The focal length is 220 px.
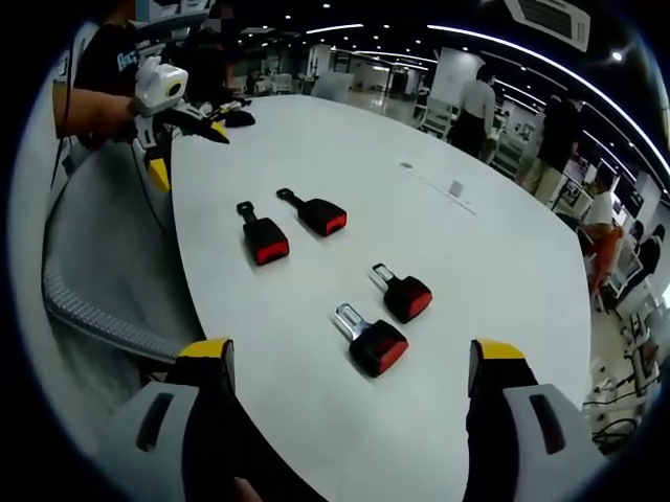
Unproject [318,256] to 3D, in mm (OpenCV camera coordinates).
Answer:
(-34, 10, 335)

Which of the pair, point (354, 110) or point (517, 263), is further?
point (354, 110)

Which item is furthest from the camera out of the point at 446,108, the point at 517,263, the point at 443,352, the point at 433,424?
the point at 446,108

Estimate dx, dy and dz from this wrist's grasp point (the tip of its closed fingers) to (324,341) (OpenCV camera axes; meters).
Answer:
(-0.024, 0.043, 0.114)

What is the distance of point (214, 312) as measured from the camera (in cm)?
23.7

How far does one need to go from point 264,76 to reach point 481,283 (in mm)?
5745

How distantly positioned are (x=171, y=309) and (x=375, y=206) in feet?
1.396

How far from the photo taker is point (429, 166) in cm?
76.1

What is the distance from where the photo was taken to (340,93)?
151.6cm

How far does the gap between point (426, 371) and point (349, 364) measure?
0.095 metres

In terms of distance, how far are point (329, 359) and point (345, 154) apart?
639mm

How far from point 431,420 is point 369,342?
12.4 centimetres

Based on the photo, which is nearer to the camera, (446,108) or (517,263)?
(517,263)

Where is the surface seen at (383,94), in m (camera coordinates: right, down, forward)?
(1.176, -4.335, 5.027)

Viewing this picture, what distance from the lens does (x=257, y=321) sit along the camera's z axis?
0.242 metres

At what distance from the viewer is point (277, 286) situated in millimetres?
285

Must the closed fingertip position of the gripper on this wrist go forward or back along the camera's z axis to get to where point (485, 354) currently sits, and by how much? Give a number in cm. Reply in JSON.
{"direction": "back", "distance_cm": 4.9}

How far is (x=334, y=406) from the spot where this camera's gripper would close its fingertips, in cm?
11.5

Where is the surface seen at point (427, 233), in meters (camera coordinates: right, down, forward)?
(0.176, -0.033, 0.430)

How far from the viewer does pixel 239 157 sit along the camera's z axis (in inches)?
22.45

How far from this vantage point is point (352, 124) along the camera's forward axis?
101.3 centimetres

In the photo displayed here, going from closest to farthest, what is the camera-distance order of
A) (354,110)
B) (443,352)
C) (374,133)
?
1. (443,352)
2. (374,133)
3. (354,110)

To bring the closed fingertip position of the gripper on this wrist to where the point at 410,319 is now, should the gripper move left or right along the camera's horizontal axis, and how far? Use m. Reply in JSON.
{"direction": "right", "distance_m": 0.086}

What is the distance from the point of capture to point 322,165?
586 millimetres

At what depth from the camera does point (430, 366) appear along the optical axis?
22.9 cm

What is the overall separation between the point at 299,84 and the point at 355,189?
501.0 centimetres

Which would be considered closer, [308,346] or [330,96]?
[308,346]
